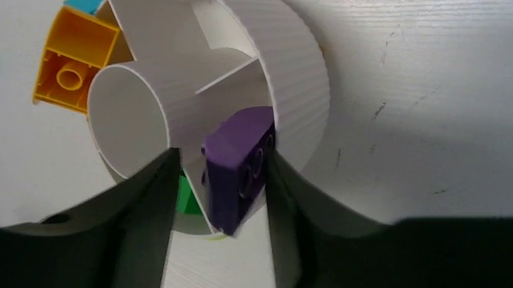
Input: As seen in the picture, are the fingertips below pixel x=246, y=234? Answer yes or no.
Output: No
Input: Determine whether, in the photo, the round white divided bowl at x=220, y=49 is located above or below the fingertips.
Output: Above
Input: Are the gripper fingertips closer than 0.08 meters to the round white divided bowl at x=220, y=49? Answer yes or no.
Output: No
